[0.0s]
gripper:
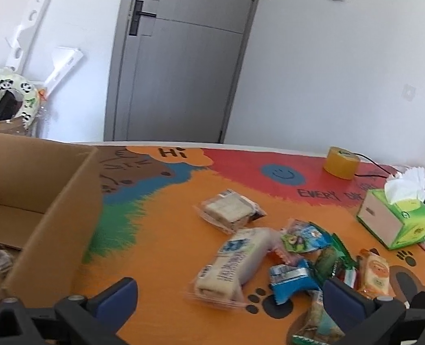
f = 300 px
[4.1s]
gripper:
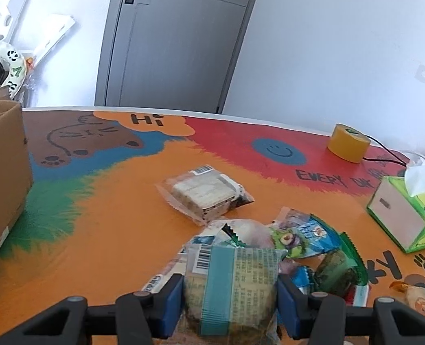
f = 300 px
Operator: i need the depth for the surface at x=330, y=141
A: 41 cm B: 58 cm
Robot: B: 58 cm
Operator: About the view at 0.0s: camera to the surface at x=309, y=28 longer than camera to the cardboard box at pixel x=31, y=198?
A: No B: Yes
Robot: B: Yes
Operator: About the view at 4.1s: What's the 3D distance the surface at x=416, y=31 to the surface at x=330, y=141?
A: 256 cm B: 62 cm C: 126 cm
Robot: B: 62 cm
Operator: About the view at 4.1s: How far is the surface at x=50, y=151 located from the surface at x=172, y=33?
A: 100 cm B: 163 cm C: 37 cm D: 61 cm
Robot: B: 163 cm
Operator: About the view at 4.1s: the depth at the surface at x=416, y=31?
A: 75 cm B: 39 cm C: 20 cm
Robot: A: 75 cm
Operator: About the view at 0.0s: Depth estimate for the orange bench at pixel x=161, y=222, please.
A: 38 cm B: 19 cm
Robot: A: 38 cm
